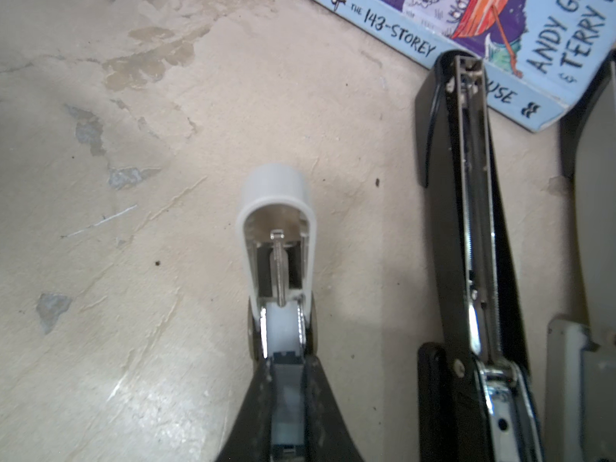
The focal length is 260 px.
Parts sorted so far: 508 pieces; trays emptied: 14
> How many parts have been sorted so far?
So far, 508 pieces have been sorted.
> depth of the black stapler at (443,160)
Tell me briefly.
The range from the camera to the black stapler at (443,160) is 13.0 centimetres.
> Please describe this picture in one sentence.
A worn, pale surface holds a long black stapler, a light-coloured rounded object in the middle, another grey item at the right edge and part of a colourful book at the top.
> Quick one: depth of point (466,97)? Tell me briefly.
Point (466,97) is at a depth of 12.9 centimetres.
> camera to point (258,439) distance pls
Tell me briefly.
Along the camera's viewing axis, point (258,439) is 6.1 centimetres out.
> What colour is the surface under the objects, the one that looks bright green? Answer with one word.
Beige
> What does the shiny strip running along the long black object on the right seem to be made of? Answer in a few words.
Shiny silver metal
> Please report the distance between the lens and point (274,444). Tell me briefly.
Point (274,444) sits 7.7 centimetres from the camera.
